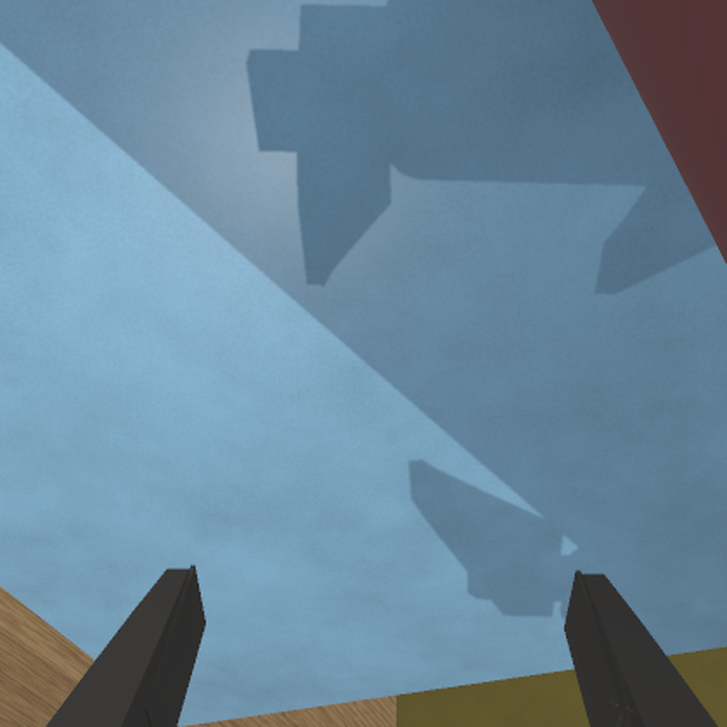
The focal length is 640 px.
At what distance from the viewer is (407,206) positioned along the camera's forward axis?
14.7 centimetres

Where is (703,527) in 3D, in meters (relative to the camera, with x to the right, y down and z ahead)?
(0.113, 0.054, 0.215)

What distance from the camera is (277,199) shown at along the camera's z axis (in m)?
0.148

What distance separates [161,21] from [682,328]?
0.142 metres

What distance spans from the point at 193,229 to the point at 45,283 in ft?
0.146

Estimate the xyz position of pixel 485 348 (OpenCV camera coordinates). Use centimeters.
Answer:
(3.3, -0.4, 17.3)

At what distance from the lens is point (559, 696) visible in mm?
577

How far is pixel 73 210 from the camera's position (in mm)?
154

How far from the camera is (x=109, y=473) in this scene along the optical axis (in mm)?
215

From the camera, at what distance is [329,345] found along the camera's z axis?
0.575 feet

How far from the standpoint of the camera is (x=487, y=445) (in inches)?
7.74

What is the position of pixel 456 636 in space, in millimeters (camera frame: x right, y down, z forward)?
(38, 109, 268)

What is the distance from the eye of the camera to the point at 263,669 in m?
0.294

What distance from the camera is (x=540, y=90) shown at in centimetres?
12.9
